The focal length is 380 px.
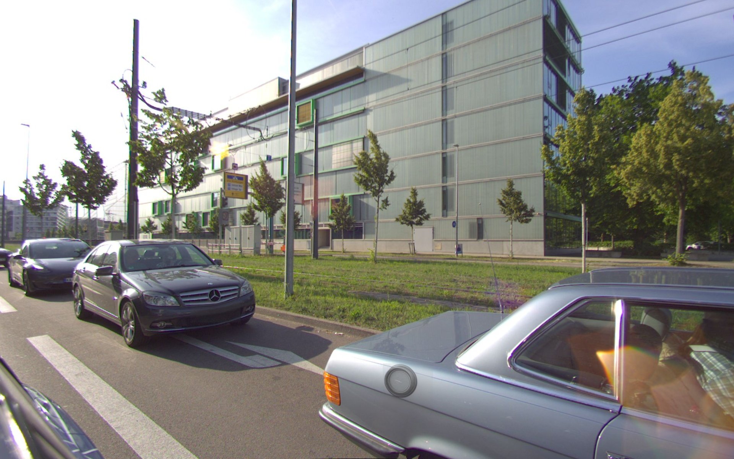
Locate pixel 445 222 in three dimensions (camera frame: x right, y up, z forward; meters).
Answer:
(9.16, 0.61, 41.62)

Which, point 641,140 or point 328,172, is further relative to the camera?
point 328,172

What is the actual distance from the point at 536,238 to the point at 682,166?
14.7 m

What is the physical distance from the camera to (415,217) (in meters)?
37.9

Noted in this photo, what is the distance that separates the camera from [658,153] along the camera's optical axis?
2287 centimetres

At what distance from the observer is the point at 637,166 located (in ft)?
77.9

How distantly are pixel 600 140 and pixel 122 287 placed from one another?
13.9 metres

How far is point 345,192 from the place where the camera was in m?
51.7

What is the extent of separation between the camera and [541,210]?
35091 mm

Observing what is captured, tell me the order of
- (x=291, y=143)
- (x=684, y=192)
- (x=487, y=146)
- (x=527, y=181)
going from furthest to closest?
(x=487, y=146), (x=527, y=181), (x=684, y=192), (x=291, y=143)

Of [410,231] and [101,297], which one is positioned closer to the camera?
[101,297]

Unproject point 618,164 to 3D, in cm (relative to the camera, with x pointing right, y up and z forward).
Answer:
(898, 215, 1332)

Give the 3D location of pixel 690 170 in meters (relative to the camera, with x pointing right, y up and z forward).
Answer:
(18.46, 3.15, 21.39)

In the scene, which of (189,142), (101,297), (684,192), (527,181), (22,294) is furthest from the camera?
(527,181)

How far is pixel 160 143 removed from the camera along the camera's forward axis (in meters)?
13.3

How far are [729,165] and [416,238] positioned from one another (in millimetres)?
27041

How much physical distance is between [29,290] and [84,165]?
1224 cm

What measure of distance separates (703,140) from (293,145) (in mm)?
25891

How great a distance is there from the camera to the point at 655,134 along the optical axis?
75.9 ft

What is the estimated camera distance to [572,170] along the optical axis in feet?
43.6

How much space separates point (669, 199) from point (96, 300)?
31.9 metres

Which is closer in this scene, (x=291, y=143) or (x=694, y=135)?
(x=291, y=143)

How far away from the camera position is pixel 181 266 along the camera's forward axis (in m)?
6.25
